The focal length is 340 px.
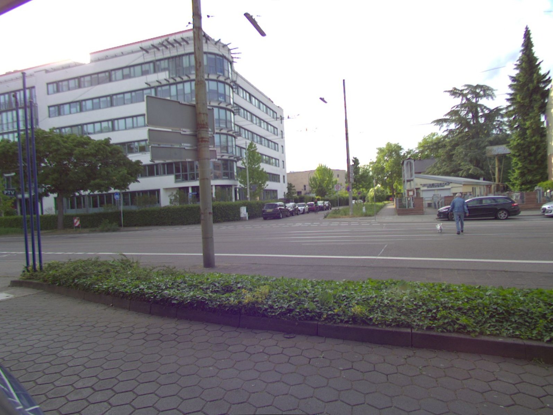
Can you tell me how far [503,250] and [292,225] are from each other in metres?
16.7

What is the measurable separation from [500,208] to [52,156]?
4010 centimetres

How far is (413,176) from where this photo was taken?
94.8ft

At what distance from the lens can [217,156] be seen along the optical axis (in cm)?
1002

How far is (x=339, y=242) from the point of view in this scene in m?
14.1

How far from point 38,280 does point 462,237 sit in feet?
45.2

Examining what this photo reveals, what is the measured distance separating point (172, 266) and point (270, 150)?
2230 inches

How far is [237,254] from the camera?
1249 cm

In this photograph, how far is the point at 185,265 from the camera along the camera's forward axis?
1017 centimetres

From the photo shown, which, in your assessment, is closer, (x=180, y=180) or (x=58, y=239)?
(x=58, y=239)

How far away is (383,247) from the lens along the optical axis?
1186 cm

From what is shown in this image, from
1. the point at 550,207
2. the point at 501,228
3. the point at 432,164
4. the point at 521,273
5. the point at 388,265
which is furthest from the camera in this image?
the point at 432,164

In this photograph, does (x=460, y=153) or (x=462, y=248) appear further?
(x=460, y=153)

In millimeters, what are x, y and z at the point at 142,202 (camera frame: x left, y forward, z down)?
(15550, 40142, -560)

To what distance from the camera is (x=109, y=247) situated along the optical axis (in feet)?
56.8

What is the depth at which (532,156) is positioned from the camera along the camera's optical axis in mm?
38652

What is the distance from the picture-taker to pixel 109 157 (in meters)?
31.9

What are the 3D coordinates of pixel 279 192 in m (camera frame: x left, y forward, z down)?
(-0.54, 69.72, -2.92)

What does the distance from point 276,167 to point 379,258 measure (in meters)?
59.7

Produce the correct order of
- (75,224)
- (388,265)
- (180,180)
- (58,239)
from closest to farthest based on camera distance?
(388,265)
(58,239)
(75,224)
(180,180)

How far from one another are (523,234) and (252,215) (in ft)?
85.5

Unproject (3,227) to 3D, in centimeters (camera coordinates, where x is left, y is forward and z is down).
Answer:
(3163, 4009, 226)
